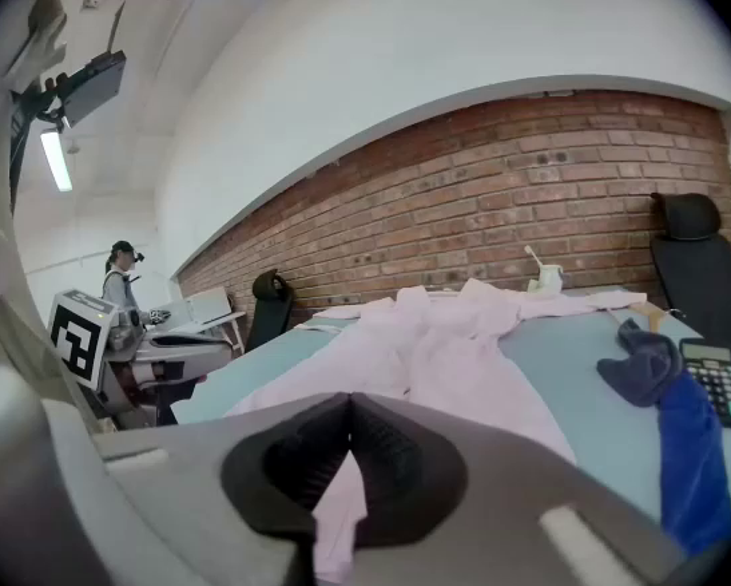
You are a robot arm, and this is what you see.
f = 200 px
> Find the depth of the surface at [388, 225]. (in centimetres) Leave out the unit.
80.6
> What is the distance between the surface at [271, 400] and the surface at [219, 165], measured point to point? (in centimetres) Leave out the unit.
157.1
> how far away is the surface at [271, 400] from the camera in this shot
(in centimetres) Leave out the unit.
31.3
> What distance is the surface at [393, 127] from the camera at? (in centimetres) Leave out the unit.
61.8
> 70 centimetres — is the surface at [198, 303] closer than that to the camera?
No.
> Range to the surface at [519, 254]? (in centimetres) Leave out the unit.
60.4
